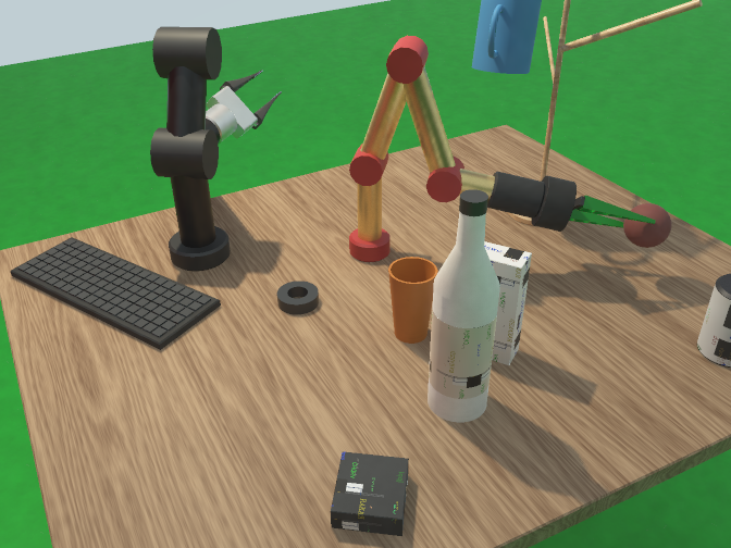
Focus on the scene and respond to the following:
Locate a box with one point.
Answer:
[370,494]

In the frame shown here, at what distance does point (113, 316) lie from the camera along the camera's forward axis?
1.11 metres

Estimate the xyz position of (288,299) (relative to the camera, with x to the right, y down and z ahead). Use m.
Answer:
(-0.117, 0.039, 1.140)

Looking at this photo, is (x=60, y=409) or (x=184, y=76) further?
(x=184, y=76)

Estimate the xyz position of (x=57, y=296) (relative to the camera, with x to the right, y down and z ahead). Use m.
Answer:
(-0.493, 0.036, 1.170)

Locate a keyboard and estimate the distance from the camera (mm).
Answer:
(116, 291), 1163 mm

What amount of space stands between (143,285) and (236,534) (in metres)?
0.50

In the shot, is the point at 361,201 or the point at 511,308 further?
the point at 361,201

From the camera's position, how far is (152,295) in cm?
115.5

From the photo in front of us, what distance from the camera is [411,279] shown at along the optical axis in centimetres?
108.2

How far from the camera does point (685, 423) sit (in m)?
0.95

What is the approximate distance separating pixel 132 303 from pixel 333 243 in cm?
36.6

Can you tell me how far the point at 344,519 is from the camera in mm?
806

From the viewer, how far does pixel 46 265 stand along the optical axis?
1230 mm

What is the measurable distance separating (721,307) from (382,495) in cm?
51.9

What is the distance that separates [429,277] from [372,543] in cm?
39.4

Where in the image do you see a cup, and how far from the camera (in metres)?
[411, 297], 1.027 metres

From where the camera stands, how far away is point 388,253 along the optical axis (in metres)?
1.27

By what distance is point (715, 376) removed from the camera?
102.4cm

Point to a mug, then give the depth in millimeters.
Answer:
(506, 36), 1148 millimeters

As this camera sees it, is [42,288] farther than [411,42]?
Yes
